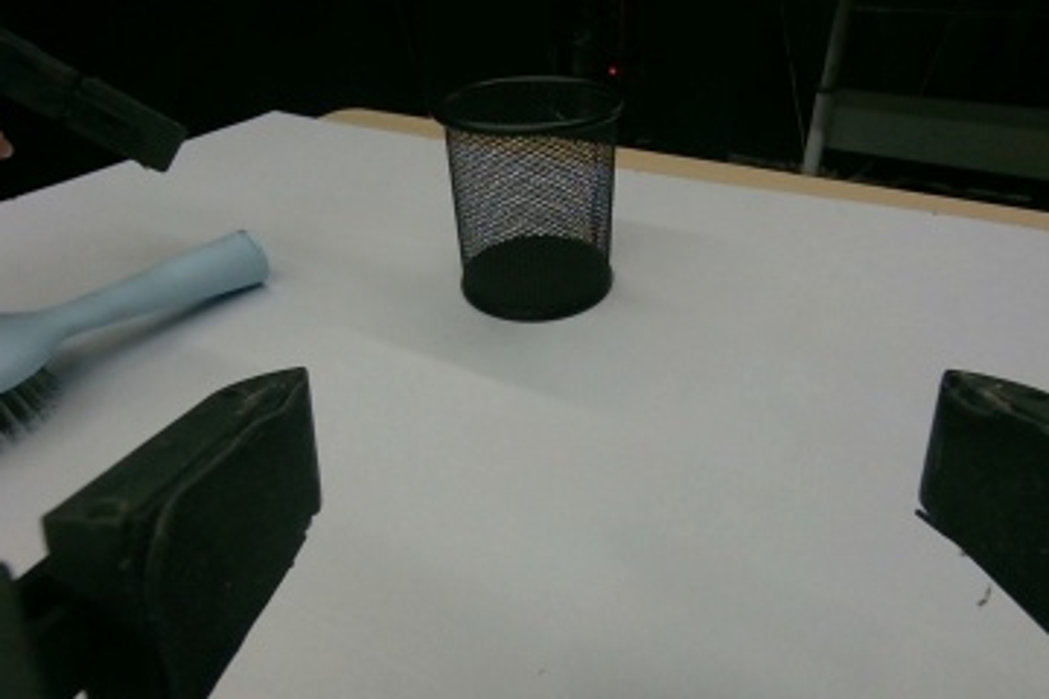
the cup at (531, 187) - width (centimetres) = 7.7
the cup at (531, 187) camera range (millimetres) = 280
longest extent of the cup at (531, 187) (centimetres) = 12.6
